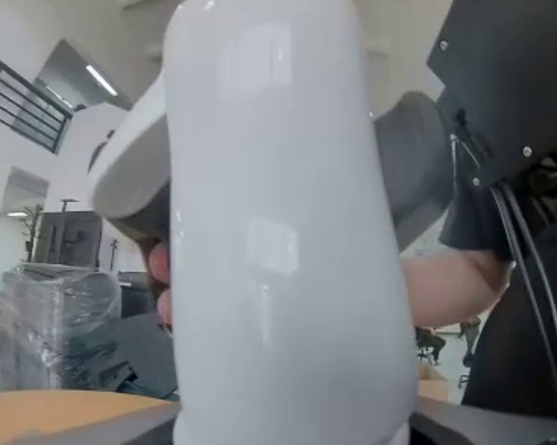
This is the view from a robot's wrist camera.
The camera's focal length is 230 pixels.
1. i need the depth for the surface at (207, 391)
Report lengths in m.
Around 0.086 m.
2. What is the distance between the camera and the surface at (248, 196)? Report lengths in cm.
Around 10.5 cm.
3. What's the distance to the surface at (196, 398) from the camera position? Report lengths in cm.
Around 8.6 cm.
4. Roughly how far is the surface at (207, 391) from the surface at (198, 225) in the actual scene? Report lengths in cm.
Around 8.0 cm.
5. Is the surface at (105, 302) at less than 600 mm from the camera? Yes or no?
No.
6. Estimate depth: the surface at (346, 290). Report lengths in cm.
Around 9.4 cm.
